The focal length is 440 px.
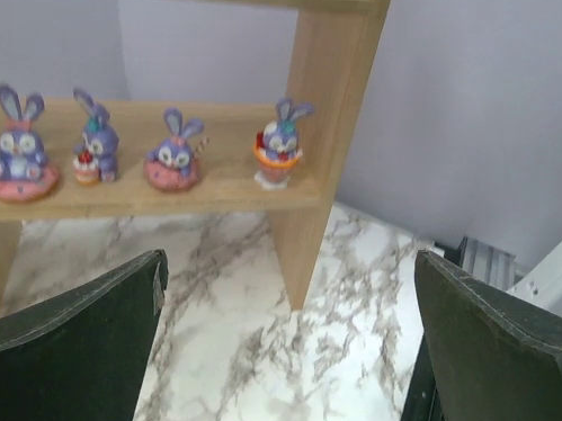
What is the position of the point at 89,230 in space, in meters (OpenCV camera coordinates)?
(-0.293, 0.030, 0.692)

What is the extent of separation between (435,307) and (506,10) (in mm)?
576

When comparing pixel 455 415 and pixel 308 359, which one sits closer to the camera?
pixel 455 415

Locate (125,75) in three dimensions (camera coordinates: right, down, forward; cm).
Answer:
(-32.1, -27.9, 92.8)

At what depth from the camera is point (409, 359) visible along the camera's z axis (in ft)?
1.96

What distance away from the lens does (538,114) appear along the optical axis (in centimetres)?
60.8

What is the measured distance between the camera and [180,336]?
0.58 m

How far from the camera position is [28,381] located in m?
0.08

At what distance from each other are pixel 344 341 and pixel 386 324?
0.07 m

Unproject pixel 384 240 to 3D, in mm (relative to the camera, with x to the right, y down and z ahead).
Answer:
(182, 52, 765)

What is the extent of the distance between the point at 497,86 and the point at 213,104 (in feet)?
1.32

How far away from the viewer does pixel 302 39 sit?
52.9 centimetres

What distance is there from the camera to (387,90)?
68.9cm

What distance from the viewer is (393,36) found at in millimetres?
635

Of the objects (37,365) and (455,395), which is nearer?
(37,365)

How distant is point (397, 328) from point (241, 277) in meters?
0.24

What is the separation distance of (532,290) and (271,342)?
0.32 metres

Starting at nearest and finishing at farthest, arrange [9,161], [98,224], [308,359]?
[9,161], [308,359], [98,224]

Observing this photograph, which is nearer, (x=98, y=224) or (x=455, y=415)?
(x=455, y=415)

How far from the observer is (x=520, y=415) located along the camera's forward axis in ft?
0.24

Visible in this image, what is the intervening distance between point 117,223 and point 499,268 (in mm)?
646

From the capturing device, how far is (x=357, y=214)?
2.644 feet

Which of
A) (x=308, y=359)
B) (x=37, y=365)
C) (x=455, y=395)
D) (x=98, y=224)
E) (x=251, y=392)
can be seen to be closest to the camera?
(x=37, y=365)
